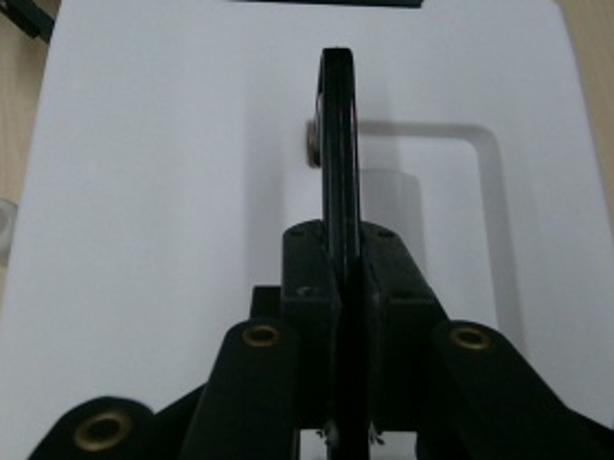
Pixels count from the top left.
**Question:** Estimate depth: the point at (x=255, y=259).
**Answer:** about 12.4 cm

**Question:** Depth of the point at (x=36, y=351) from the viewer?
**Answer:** about 12.4 cm

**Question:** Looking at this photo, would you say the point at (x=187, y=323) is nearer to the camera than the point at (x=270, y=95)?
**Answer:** yes

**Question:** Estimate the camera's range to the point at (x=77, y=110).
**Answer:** about 14.6 cm

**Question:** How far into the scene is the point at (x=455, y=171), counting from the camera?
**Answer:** about 15.4 cm

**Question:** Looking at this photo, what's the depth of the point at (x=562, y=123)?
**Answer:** about 15.7 cm

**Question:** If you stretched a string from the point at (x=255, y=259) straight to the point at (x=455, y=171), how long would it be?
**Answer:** about 7.3 cm

